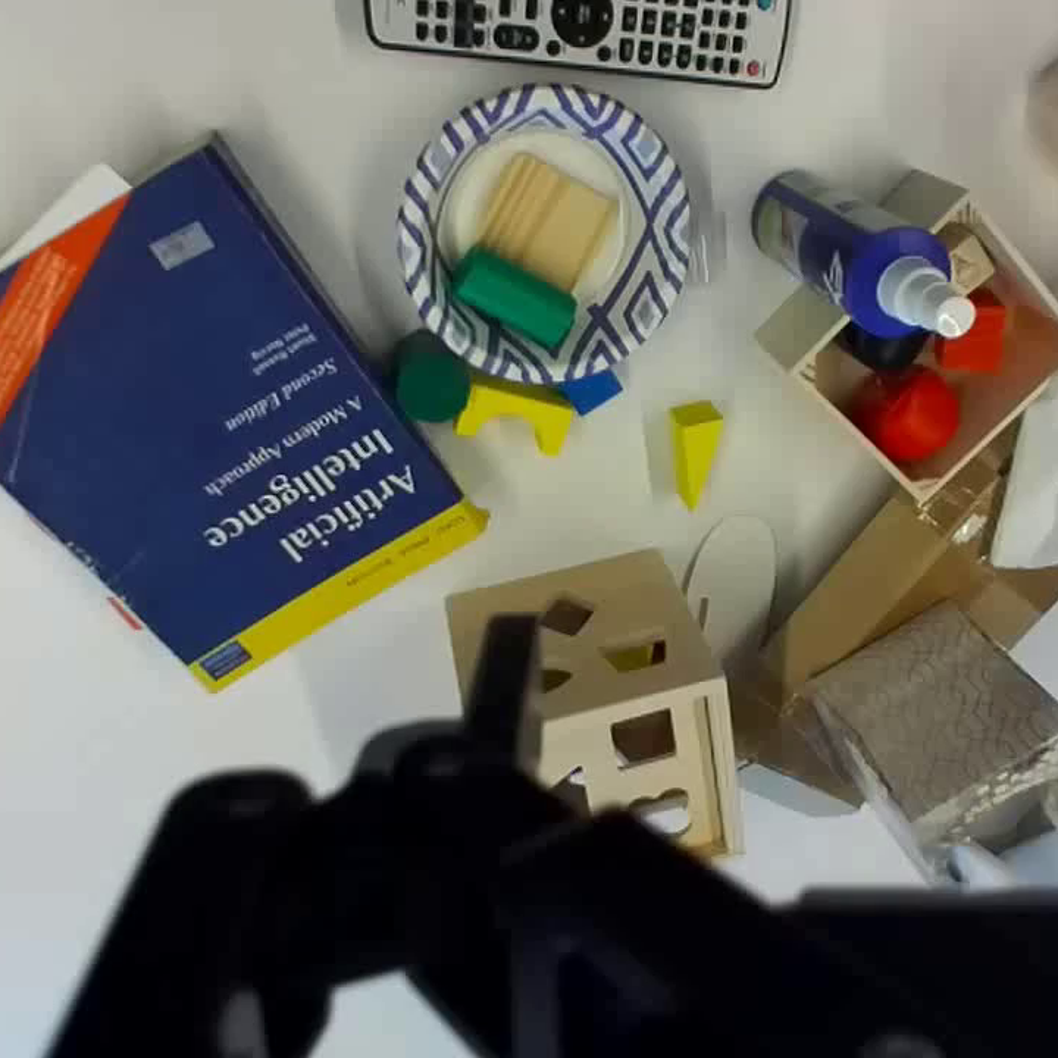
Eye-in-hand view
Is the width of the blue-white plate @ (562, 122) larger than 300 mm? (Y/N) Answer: N.
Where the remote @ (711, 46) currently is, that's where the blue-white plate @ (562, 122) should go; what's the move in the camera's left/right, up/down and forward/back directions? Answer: 74 mm to the right, 39 mm up and 4 mm forward.
